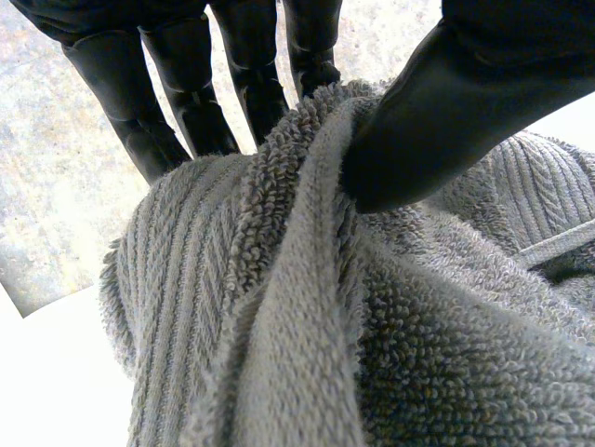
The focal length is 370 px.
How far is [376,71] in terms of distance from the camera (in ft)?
2.322

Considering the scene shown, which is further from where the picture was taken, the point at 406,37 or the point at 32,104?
the point at 406,37

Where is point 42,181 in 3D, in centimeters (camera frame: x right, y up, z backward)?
(-42.0, 7.5, -59.3)

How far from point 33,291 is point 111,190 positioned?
0.715ft

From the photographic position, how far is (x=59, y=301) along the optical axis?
2.027 feet

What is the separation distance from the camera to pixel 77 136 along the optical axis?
0.594 metres

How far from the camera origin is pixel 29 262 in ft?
2.000

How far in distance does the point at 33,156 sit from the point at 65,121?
3.00 inches

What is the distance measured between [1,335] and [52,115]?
1.137 ft

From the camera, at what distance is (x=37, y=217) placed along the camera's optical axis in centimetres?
60.0

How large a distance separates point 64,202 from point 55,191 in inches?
0.88

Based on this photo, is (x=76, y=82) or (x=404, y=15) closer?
(x=76, y=82)

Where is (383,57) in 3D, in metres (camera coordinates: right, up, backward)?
(0.165, 0.329, -0.706)

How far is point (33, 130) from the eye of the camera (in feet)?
1.892

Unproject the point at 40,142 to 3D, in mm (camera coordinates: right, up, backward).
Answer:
(-415, 136, -582)

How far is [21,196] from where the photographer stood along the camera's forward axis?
1.934 feet

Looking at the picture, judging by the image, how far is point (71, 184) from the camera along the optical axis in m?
0.605

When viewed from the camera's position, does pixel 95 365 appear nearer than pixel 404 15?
Yes

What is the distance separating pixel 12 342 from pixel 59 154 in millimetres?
295

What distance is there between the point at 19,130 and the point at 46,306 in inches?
11.45

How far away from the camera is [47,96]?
574 millimetres
